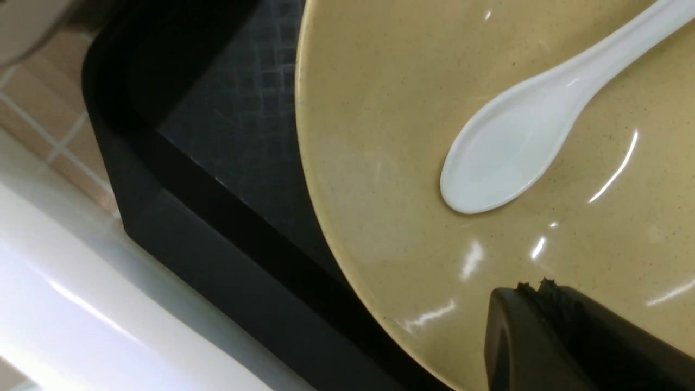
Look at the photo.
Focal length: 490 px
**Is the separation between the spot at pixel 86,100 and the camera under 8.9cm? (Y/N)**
N

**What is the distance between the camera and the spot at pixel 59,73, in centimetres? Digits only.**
21.2

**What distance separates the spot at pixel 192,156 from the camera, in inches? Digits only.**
8.8

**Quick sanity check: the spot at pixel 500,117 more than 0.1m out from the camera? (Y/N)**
Y

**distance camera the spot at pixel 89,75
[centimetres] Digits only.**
20.6

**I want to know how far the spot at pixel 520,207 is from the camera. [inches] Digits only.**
8.9

